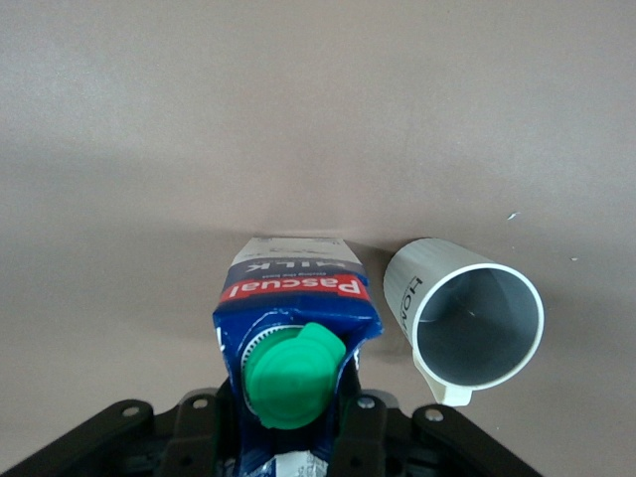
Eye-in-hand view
Need to know if the cup near 467,318 is further from the camera than the milk near 293,299. Answer: Yep.
Need to know if pixel 449,399 is further from the camera than pixel 541,274. Answer: Nope.
Need to know if pixel 132,121 is further from the camera than pixel 326,449. Answer: Yep.
Need to know if pixel 109,50 is further from the camera than pixel 591,249. Answer: Nope.
Depth reading at pixel 321,298? Answer: Roughly 12.9 cm from the viewpoint.
